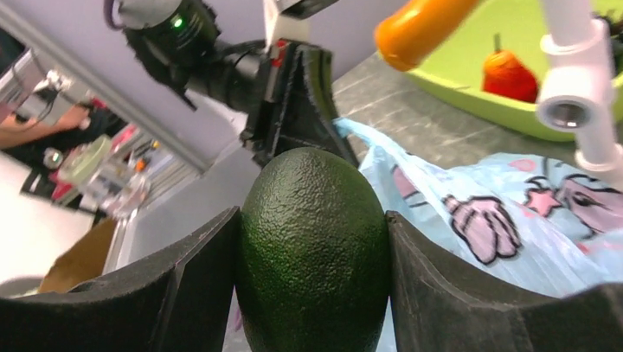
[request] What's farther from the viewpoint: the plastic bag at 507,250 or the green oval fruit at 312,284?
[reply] plastic bag
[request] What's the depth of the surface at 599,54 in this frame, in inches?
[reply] 8.7
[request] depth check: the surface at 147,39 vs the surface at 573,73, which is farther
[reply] surface at 147,39
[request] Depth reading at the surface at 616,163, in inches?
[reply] 10.5
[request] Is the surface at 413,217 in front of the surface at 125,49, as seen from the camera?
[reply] yes
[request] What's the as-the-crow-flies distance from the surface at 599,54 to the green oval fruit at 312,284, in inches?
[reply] 9.2
